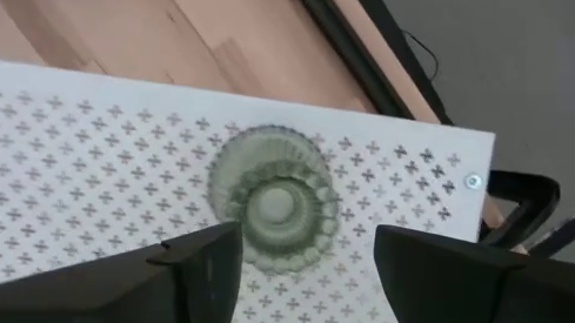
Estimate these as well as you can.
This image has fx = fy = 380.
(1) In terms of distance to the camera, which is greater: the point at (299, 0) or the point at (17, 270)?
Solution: the point at (299, 0)
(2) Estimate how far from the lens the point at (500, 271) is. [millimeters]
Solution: roughly 65 millimetres
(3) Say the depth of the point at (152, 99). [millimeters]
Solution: roughly 207 millimetres
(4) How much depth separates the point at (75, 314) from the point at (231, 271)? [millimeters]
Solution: roughly 60 millimetres
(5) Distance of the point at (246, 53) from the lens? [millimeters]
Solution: roughly 362 millimetres
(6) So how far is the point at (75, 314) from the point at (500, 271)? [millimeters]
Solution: roughly 64 millimetres
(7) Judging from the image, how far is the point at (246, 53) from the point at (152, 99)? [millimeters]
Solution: roughly 173 millimetres
